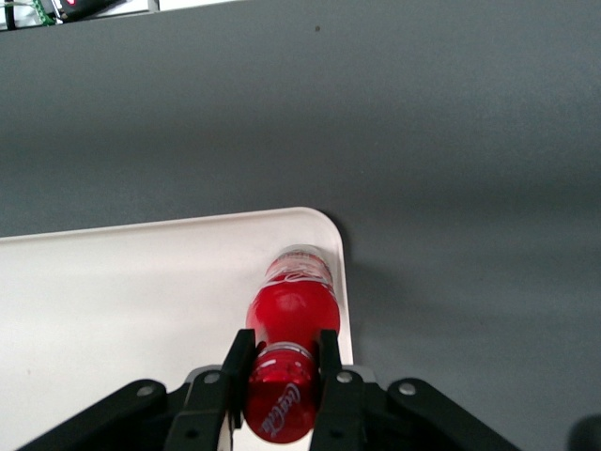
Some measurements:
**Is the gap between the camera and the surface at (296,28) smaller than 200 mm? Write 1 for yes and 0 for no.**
0

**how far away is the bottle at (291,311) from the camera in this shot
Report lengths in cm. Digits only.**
16.8

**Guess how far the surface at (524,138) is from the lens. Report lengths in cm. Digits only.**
29.1

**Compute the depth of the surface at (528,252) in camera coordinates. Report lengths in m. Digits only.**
0.290

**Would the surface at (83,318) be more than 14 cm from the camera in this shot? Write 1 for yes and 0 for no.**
1

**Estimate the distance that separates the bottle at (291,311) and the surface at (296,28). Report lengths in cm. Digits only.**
25.5

